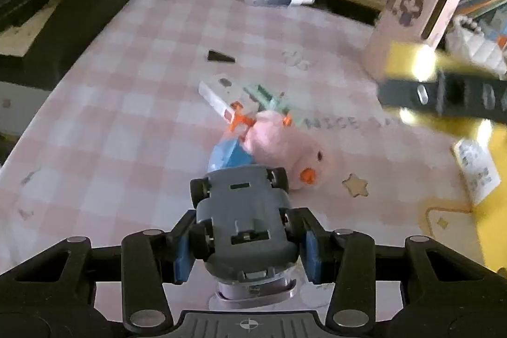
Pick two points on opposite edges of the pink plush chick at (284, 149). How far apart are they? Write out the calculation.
True size ≈ 6.7 cm
Edge pixels: (252, 125), (322, 178)
Size in the image = √((322 − 252)² + (178 − 125)²) = 88 px
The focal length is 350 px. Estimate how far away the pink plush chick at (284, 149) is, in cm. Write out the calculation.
Distance = focal length × true size / size in the image = 350 × 6.7 / 88 = 26.6 cm
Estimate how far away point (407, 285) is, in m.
0.078
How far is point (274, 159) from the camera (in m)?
0.253
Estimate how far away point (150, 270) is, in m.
0.078
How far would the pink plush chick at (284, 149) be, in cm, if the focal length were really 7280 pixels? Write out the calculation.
Distance = focal length × true size / size in the image = 7280 × 6.7 / 88 = 554.3 cm
